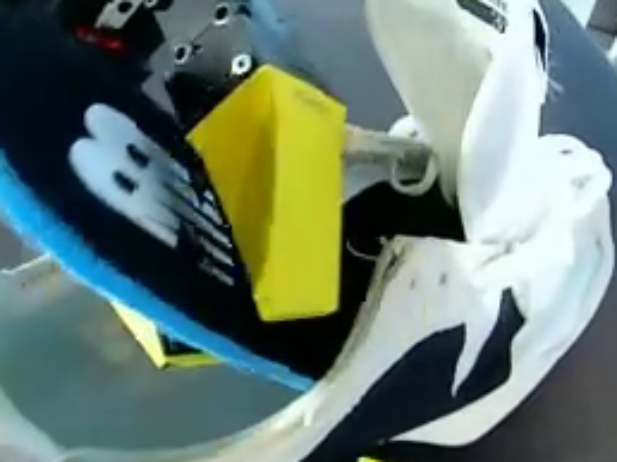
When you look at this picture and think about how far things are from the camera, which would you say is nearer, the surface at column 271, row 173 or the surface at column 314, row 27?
Of the surface at column 271, row 173 and the surface at column 314, row 27, the lower depth value goes to the surface at column 271, row 173.
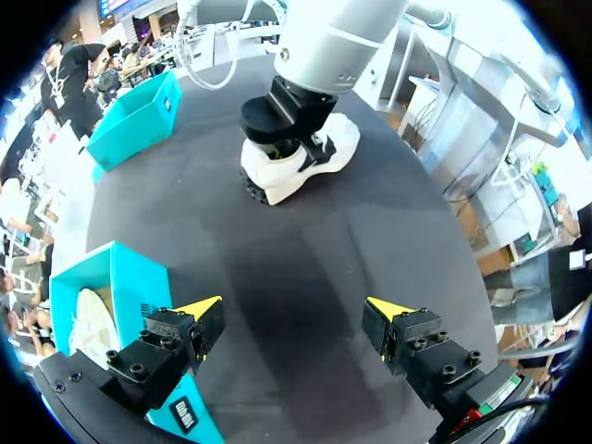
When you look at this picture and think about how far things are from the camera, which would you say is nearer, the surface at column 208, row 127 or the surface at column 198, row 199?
Of the surface at column 208, row 127 and the surface at column 198, row 199, the lower depth value goes to the surface at column 198, row 199.
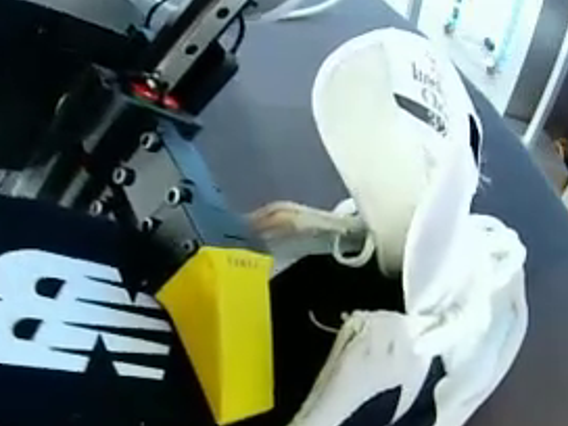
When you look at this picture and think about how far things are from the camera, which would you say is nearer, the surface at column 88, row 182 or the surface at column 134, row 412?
Of the surface at column 88, row 182 and the surface at column 134, row 412, the lower depth value goes to the surface at column 134, row 412.
